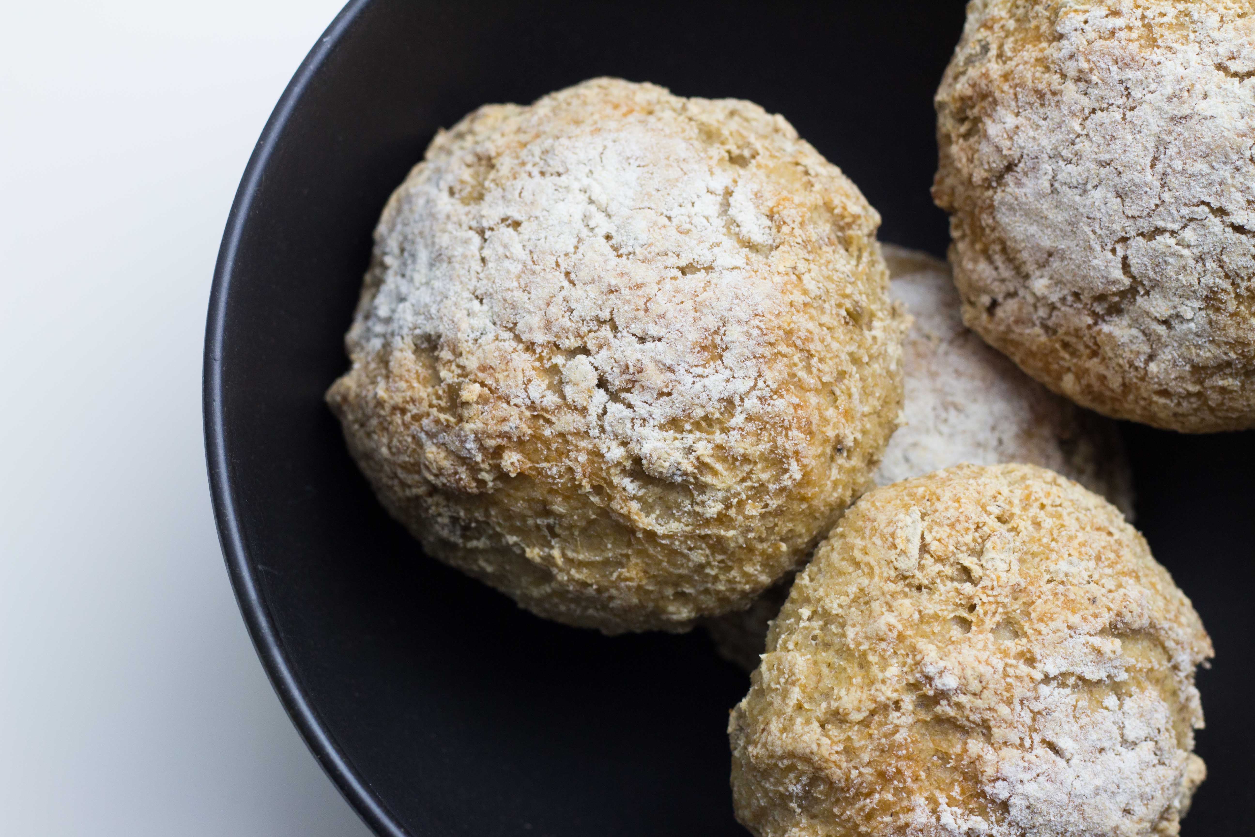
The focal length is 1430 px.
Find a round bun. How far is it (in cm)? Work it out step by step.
Pixel: (624, 355)
Edge pixels: (343, 426), (885, 285)
Apparent span = sqrt((885 - 343)^2 + (426 - 285)^2) = 560 px
Physical span ≈ 9.0 cm
Distance from the camera = focal length * physical span / apparent span = 1430 * 9.0 / 560 = 23.0 cm
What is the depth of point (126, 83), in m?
0.29
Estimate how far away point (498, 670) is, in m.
0.28
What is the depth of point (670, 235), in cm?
22.5
